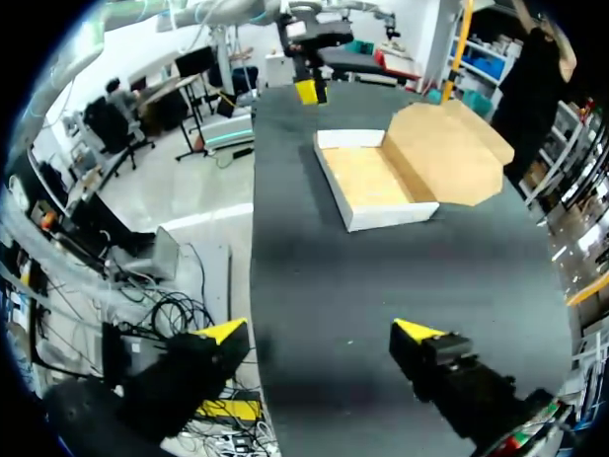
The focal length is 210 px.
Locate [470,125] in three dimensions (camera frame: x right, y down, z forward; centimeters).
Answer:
(29.0, -19.3, 24.6)

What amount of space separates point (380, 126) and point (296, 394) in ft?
1.85

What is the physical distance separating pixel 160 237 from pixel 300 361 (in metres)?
0.98

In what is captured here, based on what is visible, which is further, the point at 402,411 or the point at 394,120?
the point at 394,120

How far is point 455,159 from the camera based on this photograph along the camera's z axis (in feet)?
0.83

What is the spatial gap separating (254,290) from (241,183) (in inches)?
52.22

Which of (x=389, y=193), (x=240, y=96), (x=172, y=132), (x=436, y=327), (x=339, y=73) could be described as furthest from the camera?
(x=172, y=132)

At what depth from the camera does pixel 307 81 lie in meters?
0.24

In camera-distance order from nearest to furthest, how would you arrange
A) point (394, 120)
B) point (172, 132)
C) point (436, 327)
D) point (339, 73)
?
point (436, 327) → point (394, 120) → point (339, 73) → point (172, 132)

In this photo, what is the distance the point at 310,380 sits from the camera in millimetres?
178

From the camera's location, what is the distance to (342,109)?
515mm

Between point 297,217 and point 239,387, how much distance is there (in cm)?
84.5

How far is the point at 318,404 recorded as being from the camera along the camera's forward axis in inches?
6.36

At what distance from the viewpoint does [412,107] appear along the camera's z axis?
0.34 metres

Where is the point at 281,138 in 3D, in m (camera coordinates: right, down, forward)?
(-0.051, -0.197, 0.422)

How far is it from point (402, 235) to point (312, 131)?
306 mm

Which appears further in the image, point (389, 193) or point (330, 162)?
point (330, 162)

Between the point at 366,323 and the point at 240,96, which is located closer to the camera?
the point at 366,323

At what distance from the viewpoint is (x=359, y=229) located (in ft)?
0.93

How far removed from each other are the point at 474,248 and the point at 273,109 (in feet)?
1.94

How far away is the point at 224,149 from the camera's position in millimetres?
1713

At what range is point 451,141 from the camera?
26.6 cm

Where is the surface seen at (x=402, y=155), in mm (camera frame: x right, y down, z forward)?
(172, -134, 326)
